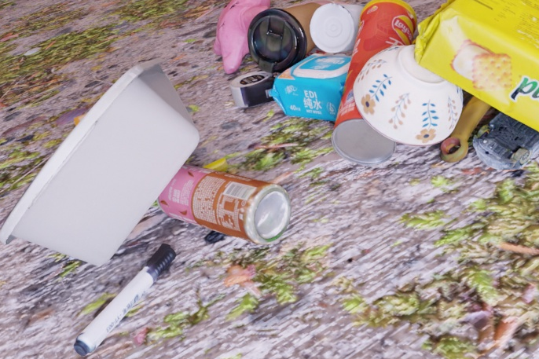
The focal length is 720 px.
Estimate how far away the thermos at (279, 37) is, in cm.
104.9
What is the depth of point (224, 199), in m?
0.679
